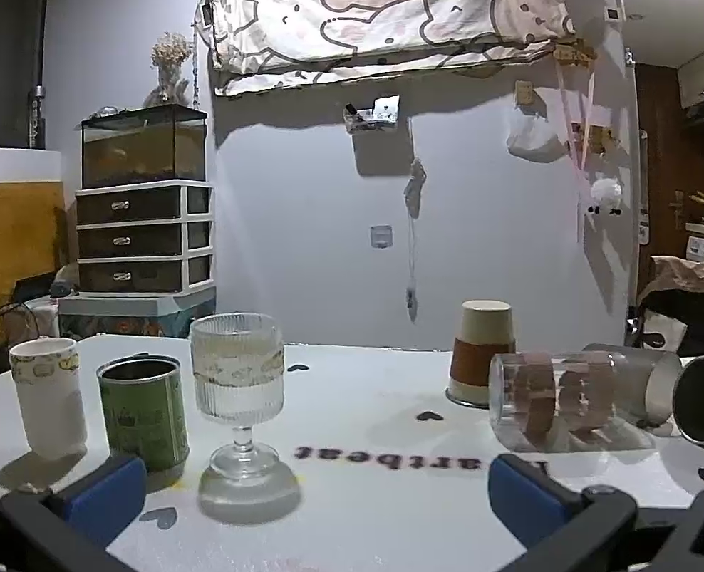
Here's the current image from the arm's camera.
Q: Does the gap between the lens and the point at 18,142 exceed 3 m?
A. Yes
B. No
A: B
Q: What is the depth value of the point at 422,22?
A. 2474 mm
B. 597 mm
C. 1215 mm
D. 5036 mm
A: C
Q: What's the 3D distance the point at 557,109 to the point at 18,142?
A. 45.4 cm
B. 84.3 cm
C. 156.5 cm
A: C
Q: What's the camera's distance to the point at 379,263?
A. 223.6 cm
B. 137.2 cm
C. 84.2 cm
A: B
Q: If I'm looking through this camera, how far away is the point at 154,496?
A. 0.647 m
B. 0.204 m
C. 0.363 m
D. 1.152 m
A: C
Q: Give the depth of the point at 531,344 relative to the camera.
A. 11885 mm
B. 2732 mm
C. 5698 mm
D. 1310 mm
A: D
